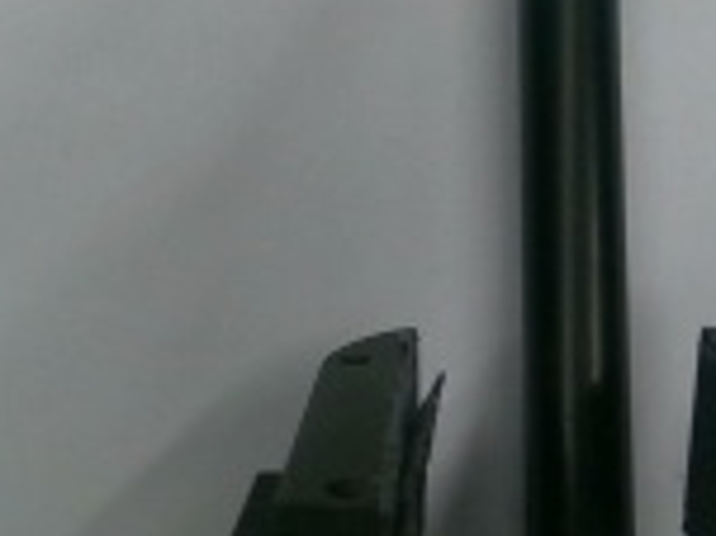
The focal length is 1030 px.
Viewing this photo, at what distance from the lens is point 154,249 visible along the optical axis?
127 mm

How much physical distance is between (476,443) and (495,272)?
20mm

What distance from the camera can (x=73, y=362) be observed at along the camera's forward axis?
12.5 centimetres

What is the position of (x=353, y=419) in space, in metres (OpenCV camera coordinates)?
(0.000, 0.012, 0.082)

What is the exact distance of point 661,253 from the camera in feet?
0.39

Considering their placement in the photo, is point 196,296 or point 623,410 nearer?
point 623,410

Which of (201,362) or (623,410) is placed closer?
(623,410)

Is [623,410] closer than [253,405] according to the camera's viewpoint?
Yes

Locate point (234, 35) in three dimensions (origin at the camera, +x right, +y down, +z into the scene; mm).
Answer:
(-15, -28, 131)

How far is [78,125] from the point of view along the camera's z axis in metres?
0.13

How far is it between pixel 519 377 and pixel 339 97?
4.0 centimetres

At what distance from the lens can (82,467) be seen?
122 millimetres

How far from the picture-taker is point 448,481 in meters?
0.12

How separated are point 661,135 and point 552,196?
0.03 m

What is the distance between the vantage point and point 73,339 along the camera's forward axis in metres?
0.13

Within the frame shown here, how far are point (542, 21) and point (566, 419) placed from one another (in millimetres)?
40

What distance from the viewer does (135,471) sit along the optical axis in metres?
0.12

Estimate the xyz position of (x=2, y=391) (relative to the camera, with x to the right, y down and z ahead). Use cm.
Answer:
(-4.1, 1.5, 12.5)

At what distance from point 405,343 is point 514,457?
0.03 m

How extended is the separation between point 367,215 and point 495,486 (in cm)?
3.5

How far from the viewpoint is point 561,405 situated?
0.345ft
